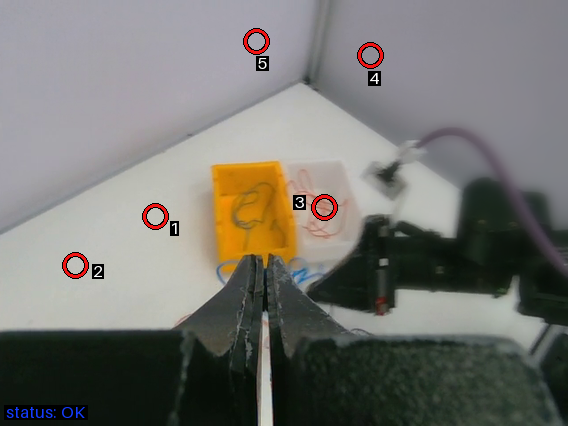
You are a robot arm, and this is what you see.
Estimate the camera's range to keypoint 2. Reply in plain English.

That's 60.3 centimeters.

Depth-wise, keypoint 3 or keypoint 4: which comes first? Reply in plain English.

Keypoint 3, by the look of it.

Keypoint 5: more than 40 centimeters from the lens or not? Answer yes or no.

Yes

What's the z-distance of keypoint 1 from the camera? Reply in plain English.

It's about 67.7 centimeters away.

